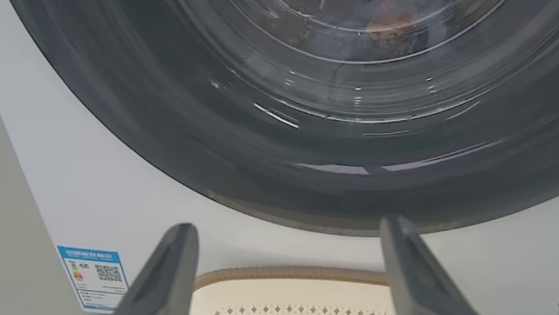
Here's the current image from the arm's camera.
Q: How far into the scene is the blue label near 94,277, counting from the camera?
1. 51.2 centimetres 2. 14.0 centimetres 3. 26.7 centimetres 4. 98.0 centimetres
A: 1
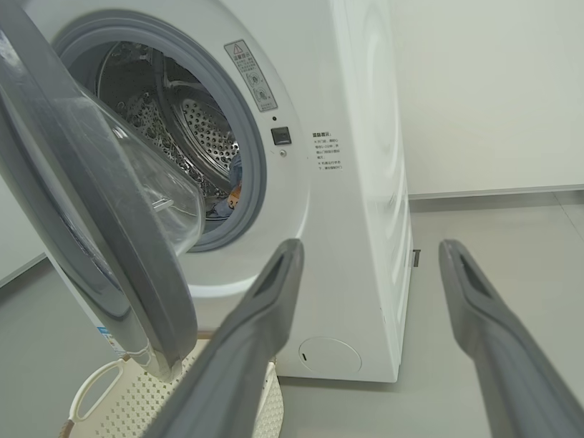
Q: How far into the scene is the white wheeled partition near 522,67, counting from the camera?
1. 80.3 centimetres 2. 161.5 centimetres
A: 1
